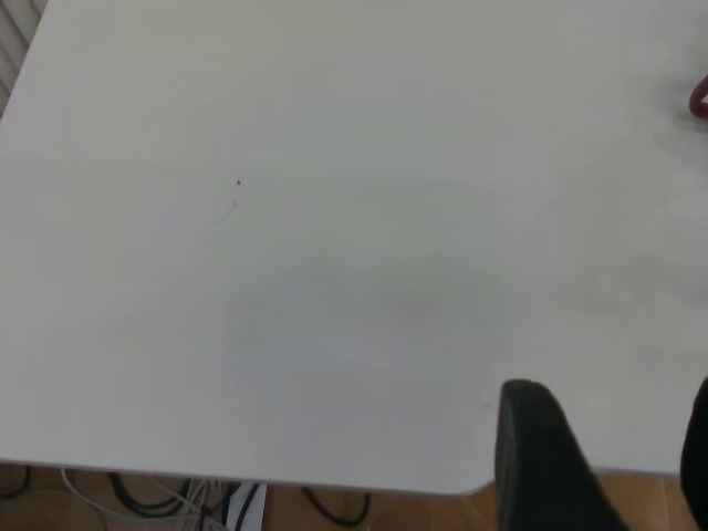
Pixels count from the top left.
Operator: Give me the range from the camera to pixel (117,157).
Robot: Approx. 22.3 in
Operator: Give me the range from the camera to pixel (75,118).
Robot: Approx. 23.0 in
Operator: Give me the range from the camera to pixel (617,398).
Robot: Approx. 18.2 in
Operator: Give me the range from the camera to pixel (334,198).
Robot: Approx. 21.4 in
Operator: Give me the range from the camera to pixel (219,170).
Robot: Approx. 21.9 in
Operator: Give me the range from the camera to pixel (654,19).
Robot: Approx. 24.5 in
